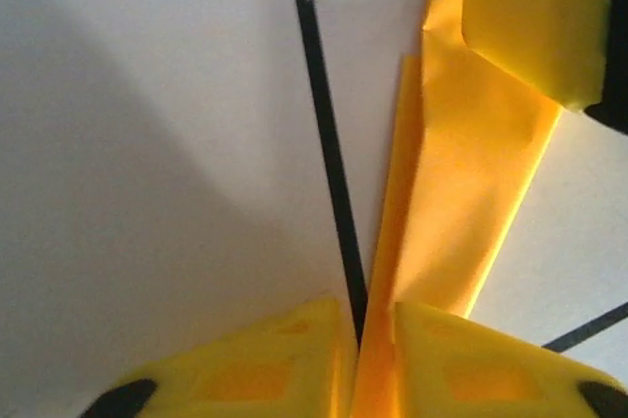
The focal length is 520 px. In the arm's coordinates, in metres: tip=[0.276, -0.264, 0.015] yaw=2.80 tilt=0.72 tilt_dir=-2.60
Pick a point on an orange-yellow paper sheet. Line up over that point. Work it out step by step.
Orange-yellow paper sheet: pixel (472, 125)
Where the gripper would land: (349, 318)
Error right in the image ≈ 0.029 m
Error up in the image ≈ 0.038 m
Image right, in the arm's axes = (cos(yaw), sin(yaw)) = (cos(2.80), sin(2.80)) = (-0.942, 0.335)
Image up, in the arm's axes = (-sin(yaw), cos(yaw)) = (-0.335, -0.942)
Move = error right × image right + error up × image up = 0.029 × (-0.942, 0.335) + 0.038 × (-0.335, -0.942) = (-0.040, -0.026) m
New position = tip + move = (0.276, -0.264) + (-0.040, -0.026) = (0.236, -0.290) m
Length of the move = √((-0.040)² + (-0.026)²) = 0.048 m
Lined up to begin with (within 0.02 m)? 0.048 ≥ 0.02, so no
